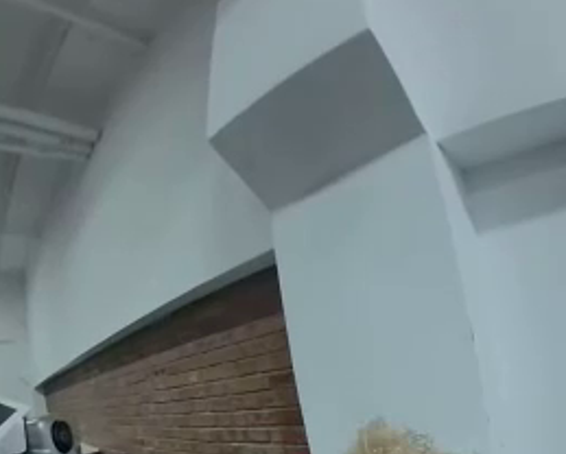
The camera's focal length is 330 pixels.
### How far away from the viewer does pixel (x=143, y=308) sit?
157.4 centimetres.

### From the camera, how far is pixel (x=370, y=81)?
61.6 centimetres.

### Does pixel (x=342, y=306) lie beyond 30 centimetres of the camera? True or false?
True.

### For this image, determine the depth of pixel (x=232, y=88).
75.1 centimetres.

### distance camera pixel (x=143, y=164)
194.0 centimetres.

